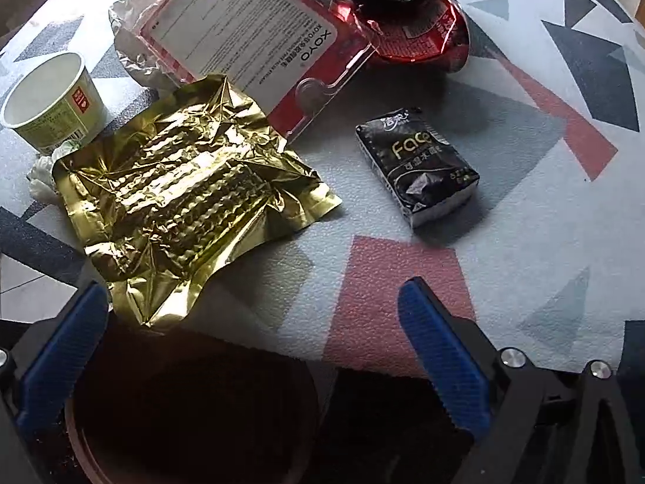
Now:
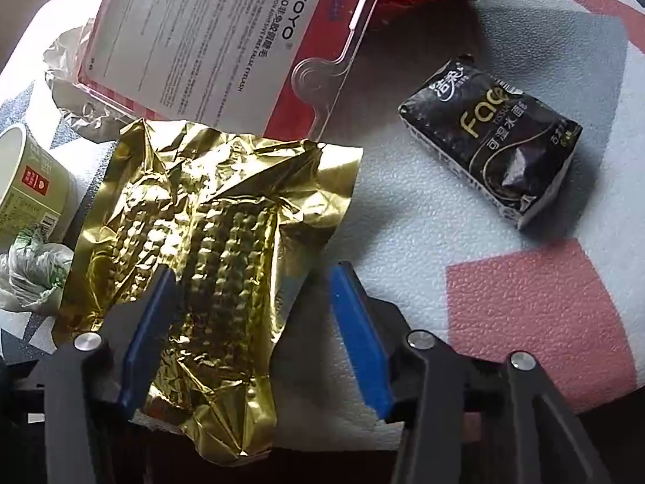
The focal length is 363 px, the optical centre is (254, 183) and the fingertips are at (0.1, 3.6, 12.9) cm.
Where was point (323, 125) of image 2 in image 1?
[307, 123]
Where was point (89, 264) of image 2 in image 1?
[116, 165]
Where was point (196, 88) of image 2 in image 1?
[230, 71]
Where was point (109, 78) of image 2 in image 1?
[166, 41]
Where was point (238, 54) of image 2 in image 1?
[267, 59]
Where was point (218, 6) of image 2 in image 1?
[265, 21]
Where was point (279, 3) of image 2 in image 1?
[307, 34]
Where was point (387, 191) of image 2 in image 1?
[333, 178]
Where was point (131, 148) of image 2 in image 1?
[173, 96]
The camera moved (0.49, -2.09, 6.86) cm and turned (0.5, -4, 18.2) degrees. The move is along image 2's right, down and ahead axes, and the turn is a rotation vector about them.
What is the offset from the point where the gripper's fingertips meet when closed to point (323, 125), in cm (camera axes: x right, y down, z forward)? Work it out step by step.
Same point in image 1: (307, 123)
Lens distortion: small
Corrected for the turn = (307, 123) rotated by (-0.5, 4, -18.2) degrees = (311, 108)
Disparity in y = 108 − 125 = -17 px
Pixels from centre = 108 − 183 = -75 px
Depth = (focal length × move down − pixels from centre × move ahead) / disparity = (363 × (-2.09) − (-75) × 6.86) / (-17) = (-758.67 − (-514.5)) / (-17) = -244.17 / (-17) = 14.4 cm
Right of the camera = (x − centre x) × depth / focal length = (323 − 254) × 14.4 / 363 = 2.7 cm
Down from the camera = (y − centre y) × depth / focal length = (125 − 183) × 14.4 / 363 = -2.3 cm
Offset = (right, down, depth) − fingertips = (2.7, -2.3, 14.4) − (0.1, 3.6, 12.9) = (2.6, -5.9, 1.5) cm
If I closed now, would that point be between the fingertips? no
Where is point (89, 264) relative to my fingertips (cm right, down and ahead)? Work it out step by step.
Same point in image 1: (116, 165)
Lens distortion: too large to triangulate
Depth ≈ 14.0 cm
Right of the camera ≈ -7.0 cm
Down from the camera ≈ 3.5 cm
Offset = (right, down, depth) − fingertips = (-7.0, 3.5, 14.0) − (0.1, 3.6, 12.9) = (-7.1, -0.1, 1.1) cm
If I closed now, would that point be between the fingertips? no
